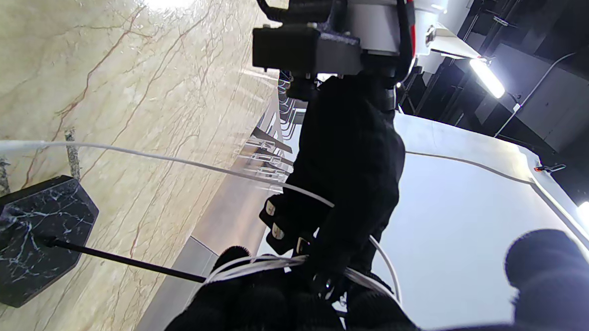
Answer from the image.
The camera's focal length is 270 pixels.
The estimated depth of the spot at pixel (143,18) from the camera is 26.4 centimeters.
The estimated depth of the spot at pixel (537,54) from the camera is 293.6 centimeters.
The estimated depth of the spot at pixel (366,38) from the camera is 13.7 centimeters.
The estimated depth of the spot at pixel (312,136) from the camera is 18.1 centimeters.
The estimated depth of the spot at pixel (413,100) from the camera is 490.7 centimeters.
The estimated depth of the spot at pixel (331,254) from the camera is 14.7 centimeters.
